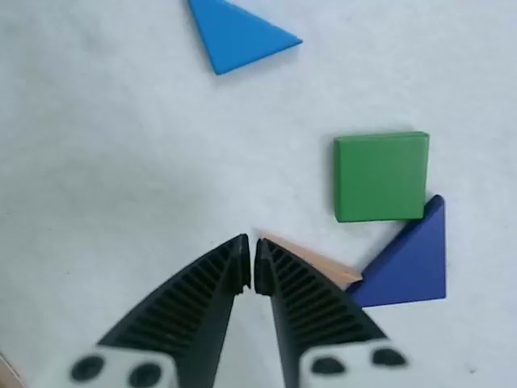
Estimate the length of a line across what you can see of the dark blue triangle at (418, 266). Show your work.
Actual span ≈ 3.3 cm
Edges: (391, 241), (446, 293)
Span in the image = sqrt((446 - 391)^2 + (293 - 241)^2) = 76 px
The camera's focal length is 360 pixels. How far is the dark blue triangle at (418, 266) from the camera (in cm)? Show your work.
Distance from the camera = focal length * actual span / span in the image = 360 * 3.3 / 76 = 15.6 cm
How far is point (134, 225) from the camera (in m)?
0.166
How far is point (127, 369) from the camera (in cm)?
7.2
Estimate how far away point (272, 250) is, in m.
0.124
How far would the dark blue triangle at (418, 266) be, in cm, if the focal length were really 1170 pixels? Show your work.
Distance from the camera = focal length * actual span / span in the image = 1170 * 3.3 / 76 = 50.8 cm
